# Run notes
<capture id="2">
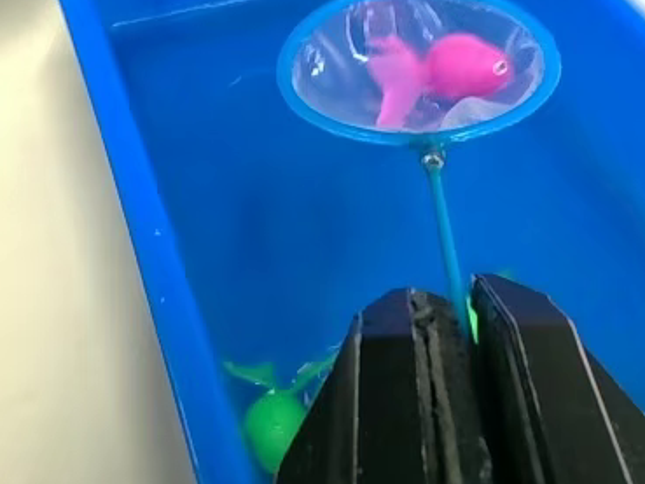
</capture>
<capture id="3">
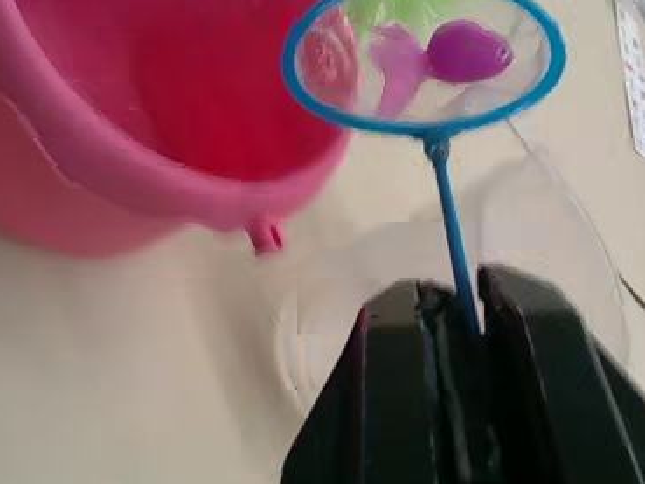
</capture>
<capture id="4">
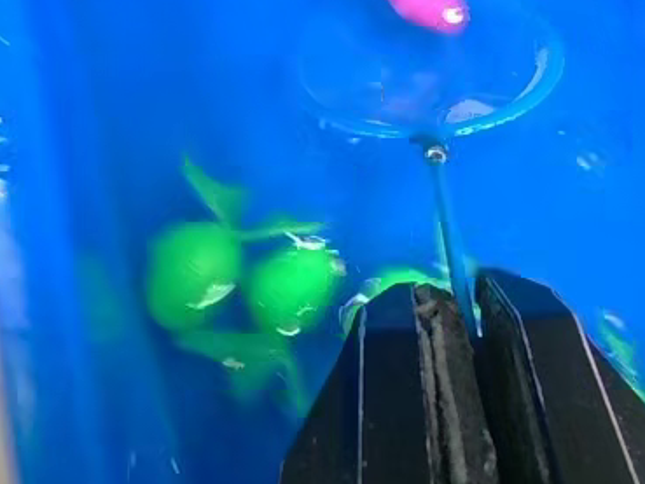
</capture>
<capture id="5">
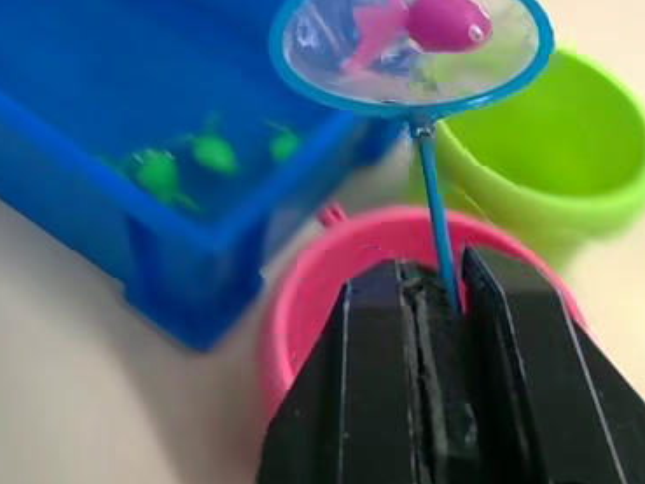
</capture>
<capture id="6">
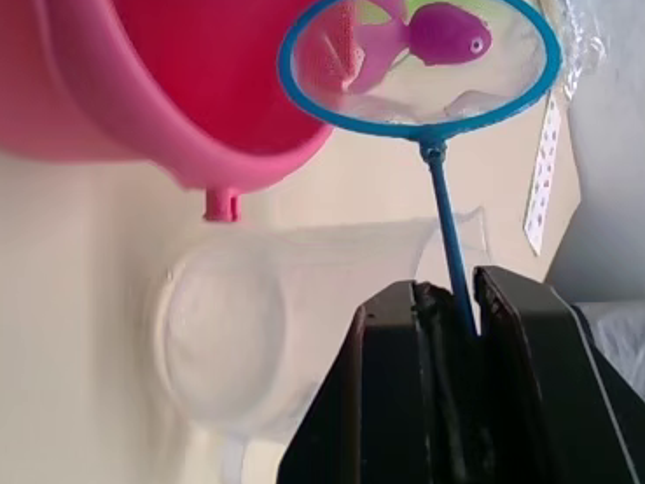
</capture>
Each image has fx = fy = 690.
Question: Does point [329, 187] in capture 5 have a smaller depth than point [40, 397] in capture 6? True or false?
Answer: false

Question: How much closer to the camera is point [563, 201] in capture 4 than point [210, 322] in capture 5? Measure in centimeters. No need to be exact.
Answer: 13

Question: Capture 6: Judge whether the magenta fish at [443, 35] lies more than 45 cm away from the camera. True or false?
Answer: false

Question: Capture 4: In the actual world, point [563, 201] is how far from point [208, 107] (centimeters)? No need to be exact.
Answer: 9

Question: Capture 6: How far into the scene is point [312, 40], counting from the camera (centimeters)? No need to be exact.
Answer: 18

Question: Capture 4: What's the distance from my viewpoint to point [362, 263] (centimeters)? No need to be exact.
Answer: 16

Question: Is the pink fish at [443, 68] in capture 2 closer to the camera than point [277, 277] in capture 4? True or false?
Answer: false

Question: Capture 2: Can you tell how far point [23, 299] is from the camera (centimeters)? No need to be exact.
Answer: 25

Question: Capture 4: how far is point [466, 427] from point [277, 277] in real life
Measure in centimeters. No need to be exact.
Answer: 8

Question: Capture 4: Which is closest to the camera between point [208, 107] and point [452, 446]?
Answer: point [452, 446]

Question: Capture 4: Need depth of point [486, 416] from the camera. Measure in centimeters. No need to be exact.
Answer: 7

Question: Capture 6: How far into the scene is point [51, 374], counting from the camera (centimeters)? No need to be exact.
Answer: 25

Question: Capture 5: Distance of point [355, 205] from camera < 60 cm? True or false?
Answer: true

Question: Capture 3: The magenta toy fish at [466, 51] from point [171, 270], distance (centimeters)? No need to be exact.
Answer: 15

